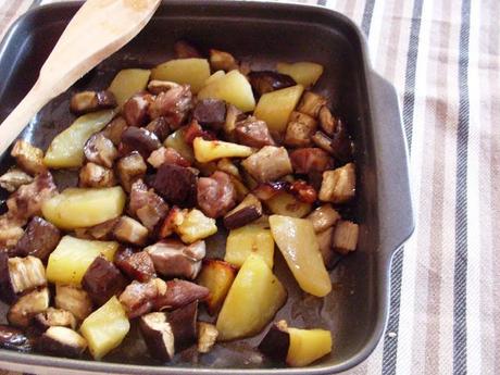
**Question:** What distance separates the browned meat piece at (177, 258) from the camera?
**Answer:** 638 mm

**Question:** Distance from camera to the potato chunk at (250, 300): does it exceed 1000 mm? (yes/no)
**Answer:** No

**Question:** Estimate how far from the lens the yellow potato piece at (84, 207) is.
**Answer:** 668 mm

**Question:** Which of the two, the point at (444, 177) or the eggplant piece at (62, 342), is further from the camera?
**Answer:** The point at (444, 177)

